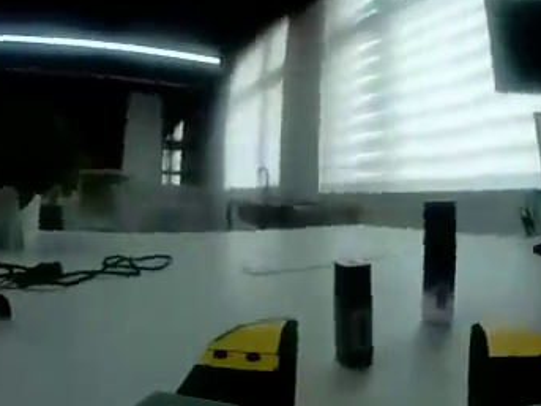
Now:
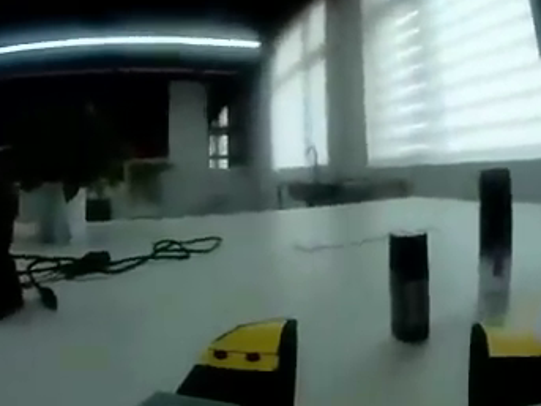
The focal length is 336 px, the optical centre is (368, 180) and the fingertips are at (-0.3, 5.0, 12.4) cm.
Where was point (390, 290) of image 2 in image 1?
[335, 317]
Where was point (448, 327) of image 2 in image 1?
[393, 355]
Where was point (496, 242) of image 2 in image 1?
[439, 275]
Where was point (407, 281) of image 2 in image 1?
[351, 310]
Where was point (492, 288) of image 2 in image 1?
[435, 319]
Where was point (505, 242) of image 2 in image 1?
[449, 275]
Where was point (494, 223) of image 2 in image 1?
[438, 256]
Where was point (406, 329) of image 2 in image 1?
[350, 356]
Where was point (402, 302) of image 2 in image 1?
[347, 330]
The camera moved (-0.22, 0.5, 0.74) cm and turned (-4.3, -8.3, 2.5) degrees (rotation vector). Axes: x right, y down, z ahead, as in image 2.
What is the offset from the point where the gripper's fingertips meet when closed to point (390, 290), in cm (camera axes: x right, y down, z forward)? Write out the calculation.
Match in image 1: (335, 317)
Lens distortion: small
With the camera's turn undone = (335, 317) rotated by (4.3, 8.3, -2.5) degrees = (389, 288)
Disparity in y = 288 − 290 = -2 px, too small to triangulate
Depth ≈ 23.4 cm
Right of the camera ≈ 1.7 cm
Down from the camera ≈ 7.9 cm
From the fingertips = (right, down, depth) − fingertips = (1.7, 7.9, 23.4) − (-0.3, 5.0, 12.4) = (2.0, 2.9, 11.0) cm
Between the fingers? no
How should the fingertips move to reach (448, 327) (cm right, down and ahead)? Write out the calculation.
Match in image 1: (393, 355)
Lens distortion: too large to triangulate
Depth ≈ 24.1 cm
Right of the camera ≈ 6.4 cm
Down from the camera ≈ 11.6 cm
From the fingertips = (right, down, depth) − fingertips = (6.4, 11.6, 24.1) − (-0.3, 5.0, 12.4) = (6.7, 6.6, 11.7) cm
Between the fingers? no
